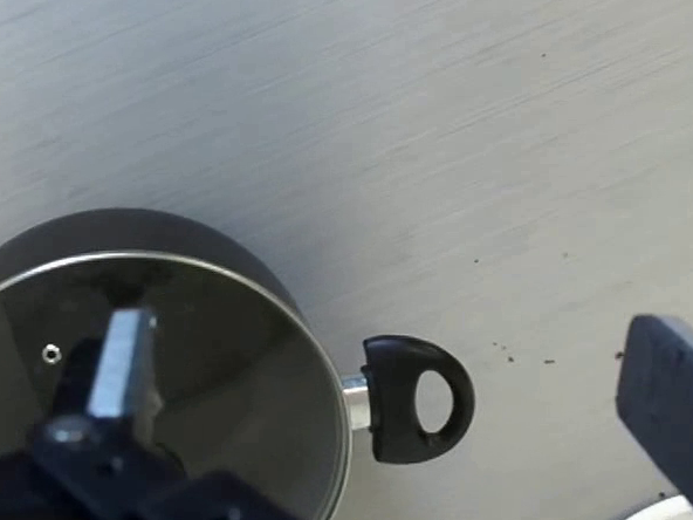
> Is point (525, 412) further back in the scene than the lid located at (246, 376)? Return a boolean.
True
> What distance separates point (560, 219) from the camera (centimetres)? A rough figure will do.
62 cm
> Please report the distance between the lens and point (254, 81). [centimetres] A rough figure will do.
53 cm
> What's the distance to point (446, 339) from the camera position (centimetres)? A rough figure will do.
63 cm
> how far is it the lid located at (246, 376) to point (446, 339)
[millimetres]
194 mm
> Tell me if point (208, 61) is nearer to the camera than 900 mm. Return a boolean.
True
